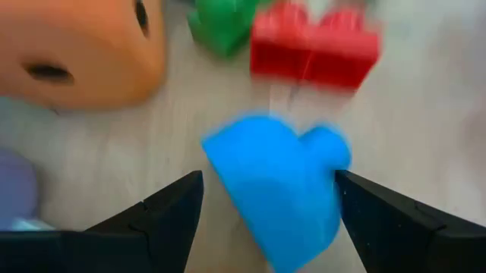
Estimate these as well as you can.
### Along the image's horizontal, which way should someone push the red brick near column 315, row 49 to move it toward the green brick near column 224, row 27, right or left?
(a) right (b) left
(b)

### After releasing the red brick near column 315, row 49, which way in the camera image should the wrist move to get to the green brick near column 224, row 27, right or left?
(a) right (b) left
(b)

